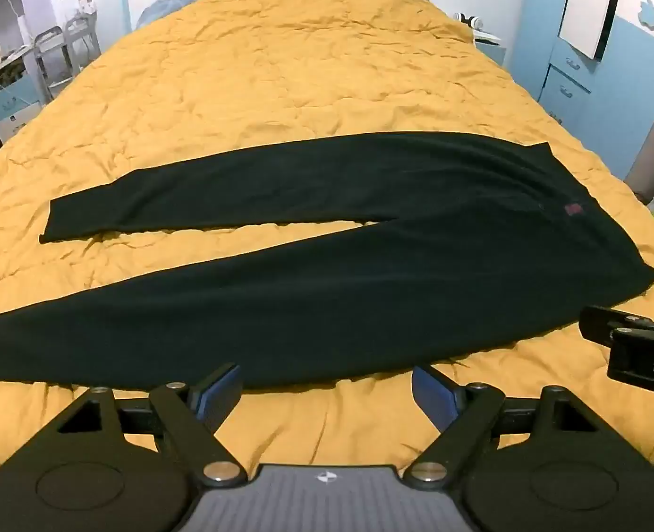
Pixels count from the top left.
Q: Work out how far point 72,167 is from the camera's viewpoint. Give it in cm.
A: 52.5cm
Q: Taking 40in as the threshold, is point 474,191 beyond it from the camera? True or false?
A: False
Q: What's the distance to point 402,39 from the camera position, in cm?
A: 104.3cm
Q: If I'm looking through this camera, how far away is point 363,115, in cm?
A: 61.6cm
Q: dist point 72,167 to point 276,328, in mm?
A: 541mm
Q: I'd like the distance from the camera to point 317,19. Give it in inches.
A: 43.7in
